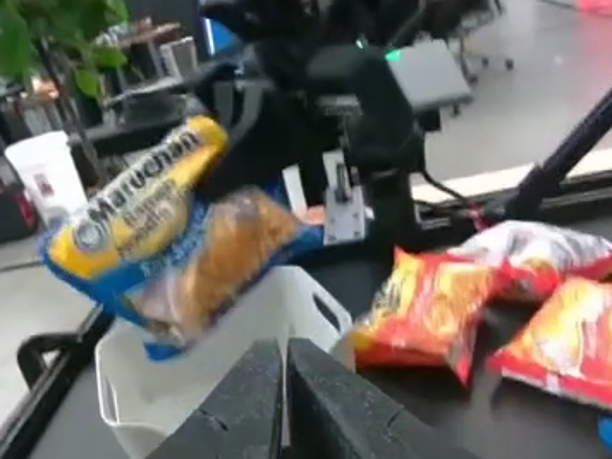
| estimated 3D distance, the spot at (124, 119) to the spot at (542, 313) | 88.8cm |
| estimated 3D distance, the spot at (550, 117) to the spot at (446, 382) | 324.0cm |
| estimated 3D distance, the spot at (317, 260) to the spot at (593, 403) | 35.4cm |
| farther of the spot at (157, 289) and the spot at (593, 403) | The spot at (593, 403) |
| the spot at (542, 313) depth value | 45.9cm |
